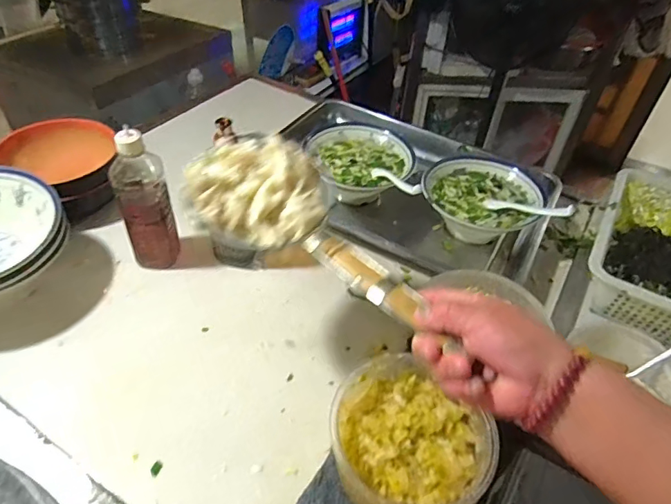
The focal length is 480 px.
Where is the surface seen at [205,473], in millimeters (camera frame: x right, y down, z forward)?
(-141, 240, 518)

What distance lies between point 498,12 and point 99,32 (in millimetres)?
1546

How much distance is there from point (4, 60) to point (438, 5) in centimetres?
164.8

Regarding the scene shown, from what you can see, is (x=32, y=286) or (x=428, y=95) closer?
(x=32, y=286)

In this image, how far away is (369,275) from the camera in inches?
17.13

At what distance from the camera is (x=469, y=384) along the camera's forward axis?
1.162 feet

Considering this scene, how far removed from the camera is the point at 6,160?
0.748 meters

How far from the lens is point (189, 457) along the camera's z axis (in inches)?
20.91

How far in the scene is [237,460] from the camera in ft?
1.739

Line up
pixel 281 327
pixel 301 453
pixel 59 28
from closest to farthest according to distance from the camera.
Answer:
pixel 301 453 → pixel 281 327 → pixel 59 28

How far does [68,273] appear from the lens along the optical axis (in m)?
0.712

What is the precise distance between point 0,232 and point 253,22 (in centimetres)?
231.1

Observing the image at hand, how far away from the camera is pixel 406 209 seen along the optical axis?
0.839m

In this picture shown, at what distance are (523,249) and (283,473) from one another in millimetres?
502

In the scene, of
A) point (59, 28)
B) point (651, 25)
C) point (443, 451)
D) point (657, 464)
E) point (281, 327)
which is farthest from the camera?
point (651, 25)

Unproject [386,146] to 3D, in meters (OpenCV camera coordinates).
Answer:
(0.094, -0.195, 0.887)

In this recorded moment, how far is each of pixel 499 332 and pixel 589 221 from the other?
2.210 ft

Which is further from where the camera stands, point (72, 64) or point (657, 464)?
point (72, 64)

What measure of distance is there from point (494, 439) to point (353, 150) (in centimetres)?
57.5

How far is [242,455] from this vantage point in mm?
534

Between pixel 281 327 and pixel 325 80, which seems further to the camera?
pixel 325 80

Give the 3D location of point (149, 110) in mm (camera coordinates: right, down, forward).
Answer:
(-701, -534, 1810)

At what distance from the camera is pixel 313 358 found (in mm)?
626
